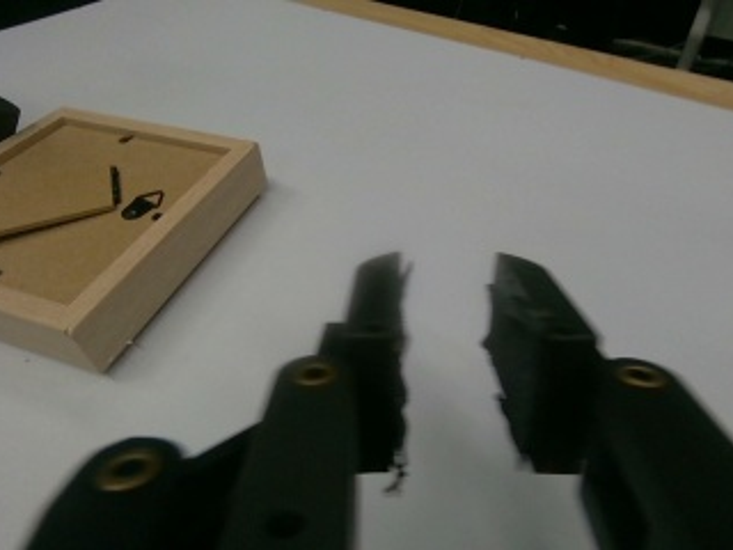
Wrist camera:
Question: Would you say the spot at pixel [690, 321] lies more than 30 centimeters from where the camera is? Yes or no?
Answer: No.

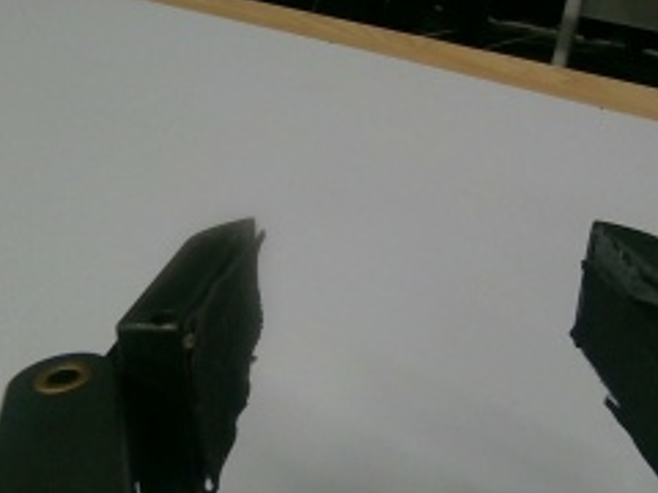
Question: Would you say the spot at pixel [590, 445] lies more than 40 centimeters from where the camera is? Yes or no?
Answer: No.

